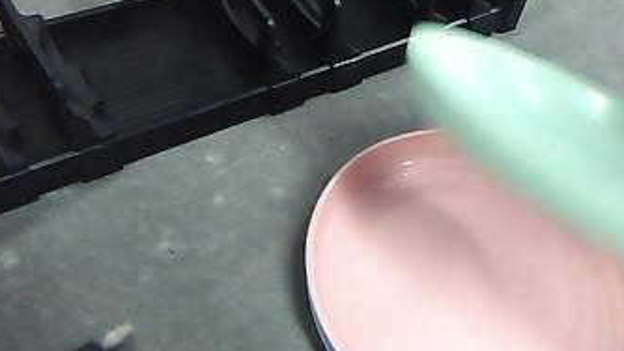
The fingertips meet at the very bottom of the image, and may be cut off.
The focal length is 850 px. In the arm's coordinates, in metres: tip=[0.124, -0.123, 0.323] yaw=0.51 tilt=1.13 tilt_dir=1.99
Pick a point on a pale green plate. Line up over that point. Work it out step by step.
Pale green plate: at (581, 129)
Spot straight below the gripper: below the picture
Error right in the picture ~ 0.101 m
Error up in the picture ~ 0.222 m
Picture right, in the arm's axes = (cos(yaw), sin(yaw)) = (cos(0.51), sin(0.51)) = (0.873, 0.488)
Picture up, in the arm's axes = (-sin(yaw), cos(yaw)) = (-0.488, 0.873)
Move = error right * picture right + error up * picture up = 0.101 * (0.873, 0.488) + 0.222 * (-0.488, 0.873) = (-0.020, 0.243) m
Goal = tip + move = (0.124, -0.123) + (-0.020, 0.243) = (0.104, 0.120) m
Distance to move = sqrt((-0.020)**2 + 0.243**2) = 0.244 m
Lined up before moving (within 0.02 m)? 0.244 >= 0.02, so no
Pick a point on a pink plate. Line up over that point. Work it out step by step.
Pink plate: at (503, 335)
Spot straight below the gripper: below the picture
Error right in the picture ~ 0.095 m
Error up in the picture ~ 0.188 m
Picture right, in the arm's axes = (cos(yaw), sin(yaw)) = (cos(0.51), sin(0.51)) = (0.873, 0.488)
Picture up, in the arm's axes = (-sin(yaw), cos(yaw)) = (-0.488, 0.873)
Move = error right * picture right + error up * picture up = 0.095 * (0.873, 0.488) + 0.188 * (-0.488, 0.873) = (-0.009, 0.210) m
Goal = tip + move = (0.124, -0.123) + (-0.009, 0.210) = (0.115, 0.087) m
Distance to move = sqrt((-0.009)**2 + 0.210**2) = 0.210 m
Lined up before moving (within 0.02 m)? 0.210 >= 0.02, so no
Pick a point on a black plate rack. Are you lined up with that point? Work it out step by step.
Black plate rack: at (34, 107)
Spot straight below the gripper: below the picture
Error right in the picture ~ -0.187 m
Error up in the picture ~ 0.299 m
Picture right, in the arm's axes = (cos(yaw), sin(yaw)) = (cos(0.51), sin(0.51)) = (0.873, 0.488)
Picture up, in the arm's axes = (-sin(yaw), cos(yaw)) = (-0.488, 0.873)
Move = error right * picture right + error up * picture up = -0.187 * (0.873, 0.488) + 0.299 * (-0.488, 0.873) = (-0.309, 0.170) m
Goal = tip + move = (0.124, -0.123) + (-0.309, 0.170) = (-0.185, 0.047) m
Distance to move = sqrt((-0.309)**2 + 0.170**2) = 0.353 m
Lined up (within 0.02 m)? 0.353 >= 0.02, so no
